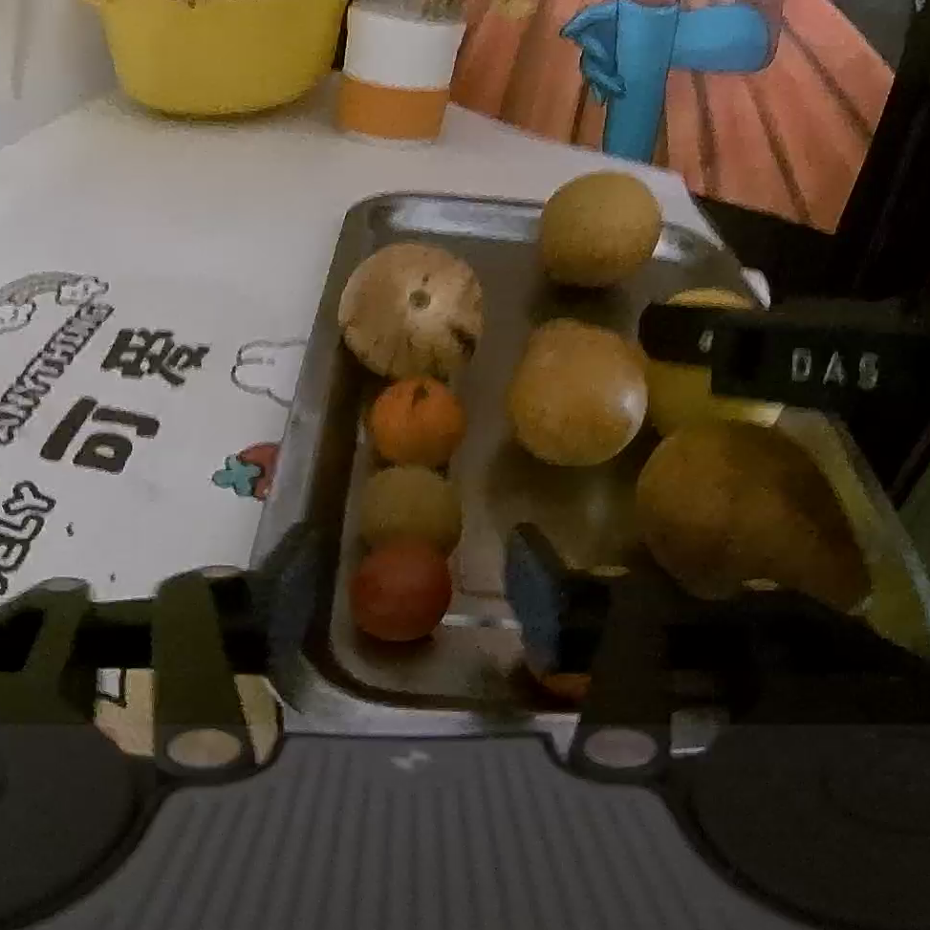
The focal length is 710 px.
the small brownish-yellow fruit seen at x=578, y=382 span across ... 4.4 cm
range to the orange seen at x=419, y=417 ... 21.2 cm
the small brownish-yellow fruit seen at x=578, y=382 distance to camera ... 21.4 cm
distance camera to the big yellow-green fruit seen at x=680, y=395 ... 21.5 cm
